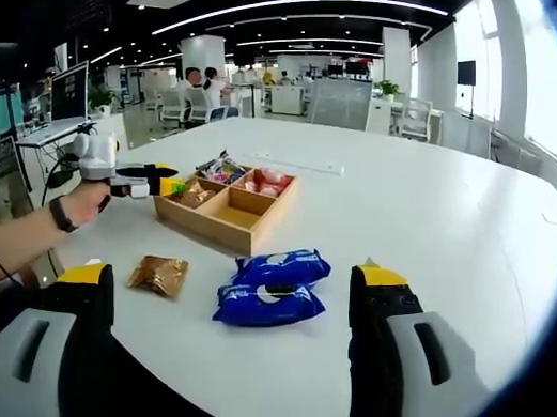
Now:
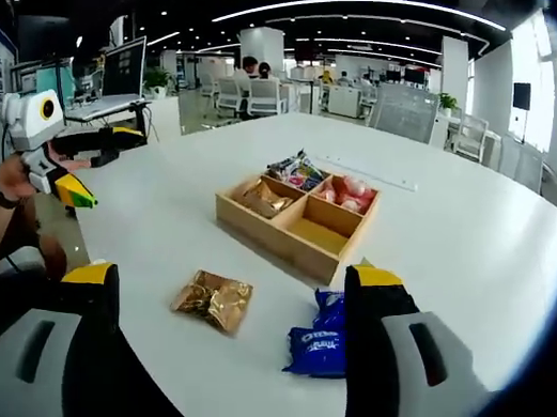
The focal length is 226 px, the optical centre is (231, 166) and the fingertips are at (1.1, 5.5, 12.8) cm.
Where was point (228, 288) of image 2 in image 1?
[167, 265]
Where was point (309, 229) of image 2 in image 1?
[232, 214]
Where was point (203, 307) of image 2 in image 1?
[150, 280]
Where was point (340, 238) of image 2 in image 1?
[256, 218]
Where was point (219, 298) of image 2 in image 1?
[160, 272]
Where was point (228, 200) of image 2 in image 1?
[163, 198]
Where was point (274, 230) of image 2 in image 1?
[200, 217]
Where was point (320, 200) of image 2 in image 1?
[239, 190]
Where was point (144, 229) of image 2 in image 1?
[99, 232]
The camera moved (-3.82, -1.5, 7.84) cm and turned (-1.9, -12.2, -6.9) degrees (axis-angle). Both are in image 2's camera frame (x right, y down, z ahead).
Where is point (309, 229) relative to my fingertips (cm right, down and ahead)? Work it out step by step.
In image 1: (232, 214)
Lens distortion: too large to triangulate
Depth ≈ 31.7 cm
Right of the camera ≈ 11.7 cm
Down from the camera ≈ 9.6 cm
From the fingertips = (right, down, depth) - fingertips = (11.7, 9.6, 31.7) - (1.1, 5.5, 12.8) = (10.6, 4.1, 18.9) cm
Between the fingers? no
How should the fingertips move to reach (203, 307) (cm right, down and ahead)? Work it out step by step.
In image 1: (150, 280)
Lens distortion: too large to triangulate
Depth ≈ 19.6 cm
Right of the camera ≈ -2.9 cm
Down from the camera ≈ 14.4 cm
From the fingertips = (right, down, depth) - fingertips = (-2.9, 14.4, 19.6) - (1.1, 5.5, 12.8) = (-4.0, 8.9, 6.8) cm
Between the fingers? no
